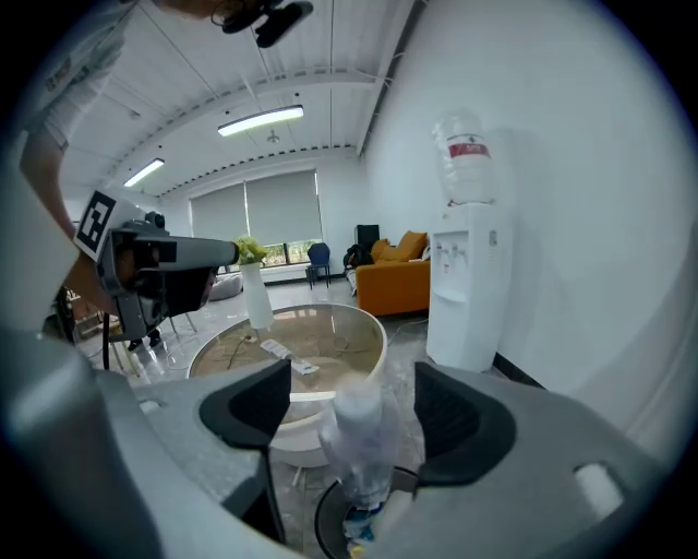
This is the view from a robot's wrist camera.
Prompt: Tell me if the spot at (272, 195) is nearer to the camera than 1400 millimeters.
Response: No.

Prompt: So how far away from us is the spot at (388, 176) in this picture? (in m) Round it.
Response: 2.05 meters.

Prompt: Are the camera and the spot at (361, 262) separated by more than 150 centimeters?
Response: Yes.

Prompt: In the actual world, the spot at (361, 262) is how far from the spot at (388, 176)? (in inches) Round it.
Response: 51 inches.

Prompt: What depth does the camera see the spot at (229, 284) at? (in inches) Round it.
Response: 118 inches.

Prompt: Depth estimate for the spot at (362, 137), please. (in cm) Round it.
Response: 252 centimeters.

